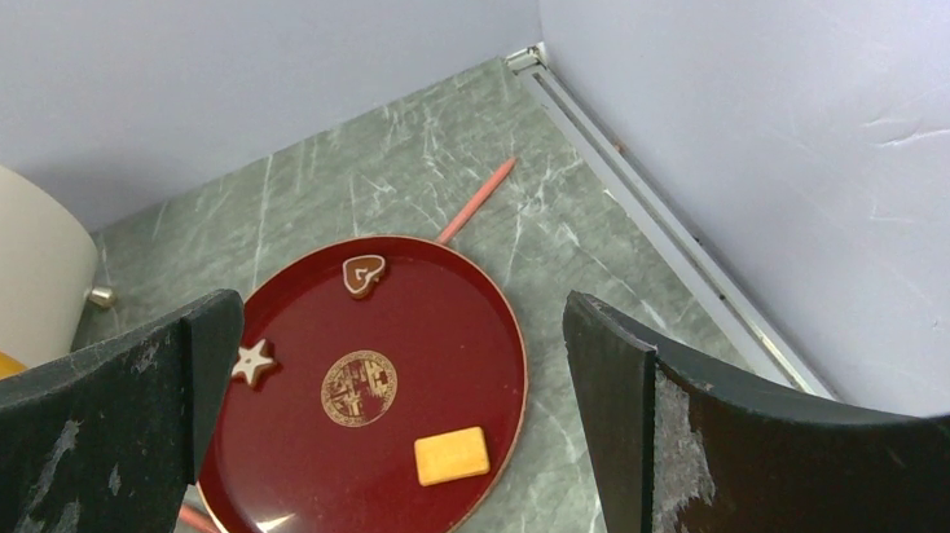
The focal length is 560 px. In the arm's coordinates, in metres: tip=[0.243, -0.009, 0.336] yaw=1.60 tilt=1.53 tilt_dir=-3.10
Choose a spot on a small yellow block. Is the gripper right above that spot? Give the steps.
Small yellow block: pixel (452, 457)
Where the gripper would land: (535, 532)
Gap right in the image ~ -0.056 m
Gap up in the image ~ 0.054 m
Image right, in the arm's axes = (cos(yaw), sin(yaw)) = (cos(1.60), sin(1.60)) = (-0.029, 1.000)
Image up, in the arm's axes = (-sin(yaw), cos(yaw)) = (-1.000, -0.029)
Move = gap right * image right + gap up * image up = -0.056 * (-0.029, 1.000) + 0.054 * (-1.000, -0.029) = (-0.052, -0.058) m
Goal = tip + move = (0.243, -0.009) + (-0.052, -0.058) = (0.191, -0.067) m
Length of the move = sqrt((-0.052)**2 + (-0.058)**2) = 0.078 m
Lined up (within 0.02 m)? 0.078 >= 0.02, so no
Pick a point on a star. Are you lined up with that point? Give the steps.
Star: pixel (254, 362)
Where the gripper would land: (535, 532)
Gap right in the image ~ -0.245 m
Gap up in the image ~ 0.150 m
Image right, in the arm's axes = (cos(yaw), sin(yaw)) = (cos(1.60), sin(1.60)) = (-0.029, 1.000)
Image up, in the arm's axes = (-sin(yaw), cos(yaw)) = (-1.000, -0.029)
Move = gap right * image right + gap up * image up = -0.245 * (-0.029, 1.000) + 0.150 * (-1.000, -0.029) = (-0.143, -0.249) m
Goal = tip + move = (0.243, -0.009) + (-0.143, -0.249) = (0.100, -0.258) m
Length of the move = sqrt((-0.143)**2 + (-0.249)**2) = 0.287 m
Lined up (within 0.02 m)? 0.287 >= 0.02, so no
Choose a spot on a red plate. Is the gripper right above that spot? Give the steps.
Red plate: pixel (308, 476)
Where the gripper would land: (535, 532)
Gap right in the image ~ -0.181 m
Gap up in the image ~ 0.048 m
Image right, in the arm's axes = (cos(yaw), sin(yaw)) = (cos(1.60), sin(1.60)) = (-0.029, 1.000)
Image up, in the arm's axes = (-sin(yaw), cos(yaw)) = (-1.000, -0.029)
Move = gap right * image right + gap up * image up = -0.181 * (-0.029, 1.000) + 0.048 * (-1.000, -0.029) = (-0.043, -0.182) m
Goal = tip + move = (0.243, -0.009) + (-0.043, -0.182) = (0.200, -0.191) m
Length of the move = sqrt((-0.043)**2 + (-0.182)**2) = 0.187 m
Lined up (within 0.02 m)? 0.187 >= 0.02, so no
